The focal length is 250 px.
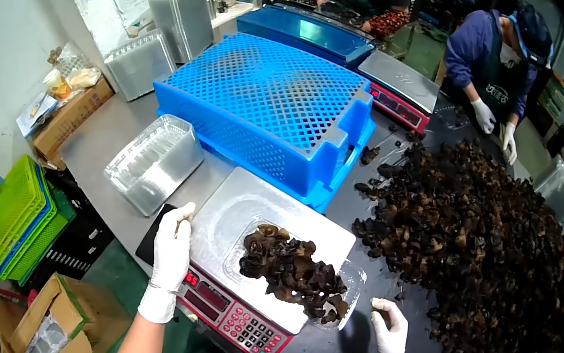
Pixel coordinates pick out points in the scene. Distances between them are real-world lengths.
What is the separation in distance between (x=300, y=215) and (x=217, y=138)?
1.015 ft

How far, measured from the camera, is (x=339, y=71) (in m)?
0.636

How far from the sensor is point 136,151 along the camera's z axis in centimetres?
54.9

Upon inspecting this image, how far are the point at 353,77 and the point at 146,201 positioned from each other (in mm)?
632

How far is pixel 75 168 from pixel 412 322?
112.2 centimetres

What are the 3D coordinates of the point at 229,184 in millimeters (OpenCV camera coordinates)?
(-109, 17, 506)

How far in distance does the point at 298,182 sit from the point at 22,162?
1.313m

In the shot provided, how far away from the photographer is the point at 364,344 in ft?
1.406

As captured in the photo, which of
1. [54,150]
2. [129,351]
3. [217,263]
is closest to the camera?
[129,351]

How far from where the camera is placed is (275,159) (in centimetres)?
54.7

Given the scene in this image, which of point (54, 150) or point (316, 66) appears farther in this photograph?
point (54, 150)

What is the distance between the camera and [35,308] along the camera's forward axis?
503 millimetres

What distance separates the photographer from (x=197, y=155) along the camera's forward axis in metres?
0.599

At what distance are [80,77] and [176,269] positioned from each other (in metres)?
0.950

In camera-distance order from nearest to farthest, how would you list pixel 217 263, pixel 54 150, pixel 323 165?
pixel 217 263
pixel 323 165
pixel 54 150

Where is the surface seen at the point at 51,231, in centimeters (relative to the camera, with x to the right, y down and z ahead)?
(-107.2, 22.8, 75.9)

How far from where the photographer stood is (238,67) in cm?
62.6

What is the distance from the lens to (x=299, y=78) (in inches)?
23.76

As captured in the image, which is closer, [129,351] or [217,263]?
[129,351]

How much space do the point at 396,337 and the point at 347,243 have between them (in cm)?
20.1

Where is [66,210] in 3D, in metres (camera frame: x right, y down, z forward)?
(-1.074, 0.141, 0.883)

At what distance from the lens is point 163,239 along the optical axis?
0.318 m

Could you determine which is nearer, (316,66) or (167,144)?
(167,144)
